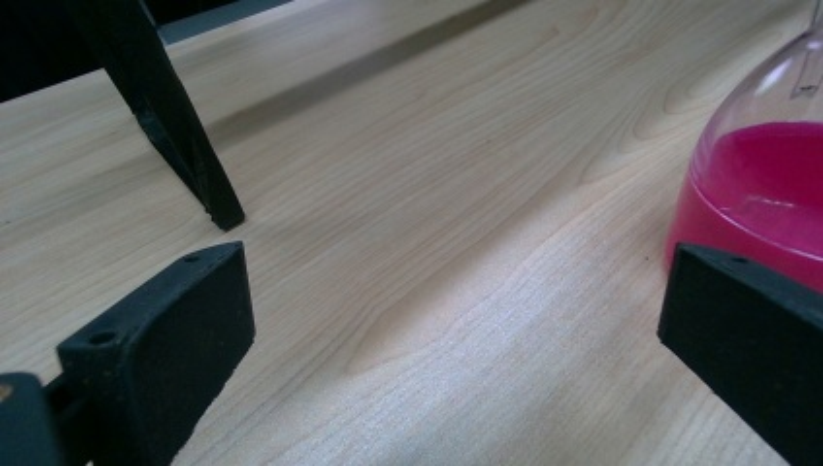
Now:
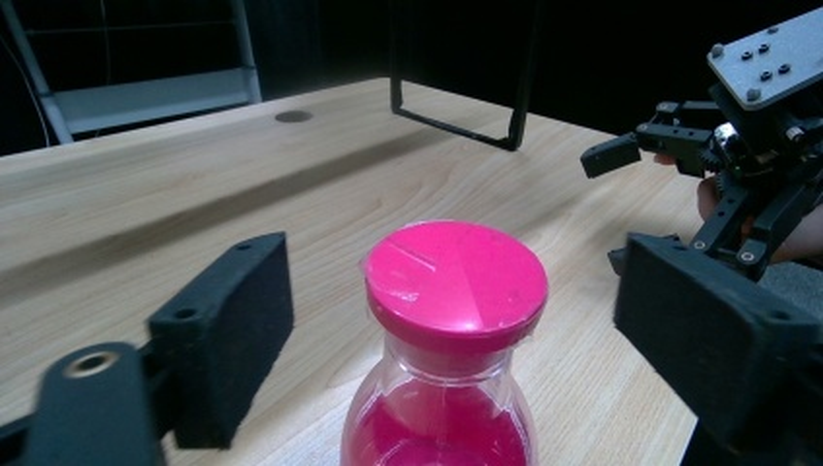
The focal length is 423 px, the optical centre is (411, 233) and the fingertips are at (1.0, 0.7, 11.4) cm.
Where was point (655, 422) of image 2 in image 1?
out of view
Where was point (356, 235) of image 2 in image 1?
[544, 60]
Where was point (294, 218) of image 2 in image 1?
[466, 54]
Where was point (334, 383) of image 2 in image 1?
[588, 179]
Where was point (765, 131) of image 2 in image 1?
out of view
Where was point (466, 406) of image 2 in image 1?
out of view
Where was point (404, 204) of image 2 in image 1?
[586, 28]
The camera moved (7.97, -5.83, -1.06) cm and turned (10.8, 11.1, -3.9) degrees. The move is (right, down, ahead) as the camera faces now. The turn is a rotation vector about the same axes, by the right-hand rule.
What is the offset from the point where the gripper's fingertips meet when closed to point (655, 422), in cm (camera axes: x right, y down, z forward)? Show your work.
Match in image 1: out of view, so can't triangulate
Depth ~ 19.6 cm
Right of the camera = (x - centre x) * depth / focal length = (655 - 411) * 19.6 / 423 = 11.3 cm
Down from the camera = (y - centre y) * depth / focal length = (422 - 233) * 19.6 / 423 = 8.8 cm
From the fingertips = (right, down, depth) - fingertips = (11.3, 8.8, 19.6) - (1.0, 0.7, 11.4) = (10.3, 8.1, 8.2) cm
Would closing now pinch that exact spot? no
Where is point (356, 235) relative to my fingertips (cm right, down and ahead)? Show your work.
Match in image 1: (544, 60)
Lens distortion: small
With the camera's turn undone = (544, 60) rotated by (-10.8, -11.1, 3.9) degrees = (461, 158)
Parallax in x = 461 - 356 = 105 px
Pixels from centre = 461 - 411 = 50 px
Depth = (focal length * move right - pixels from centre * move ahead) / parallax = (423 * 7.97 - 50 * (-1.06)) / 105 = (3371.31 - (-53)) / 105 = 3424.31 / 105 = 32.6 cm
Right of the camera = (x - centre x) * depth / focal length = (356 - 411) * 32.6 / 423 = -4.2 cm
Down from the camera = (y - centre y) * depth / focal length = (235 - 233) * 32.6 / 423 = 0.2 cm
From the fingertips = (right, down, depth) - fingertips = (-4.2, 0.2, 32.6) - (1.0, 0.7, 11.4) = (-5.2, -0.5, 21.2) cm
Would closing now pinch that exact spot? no
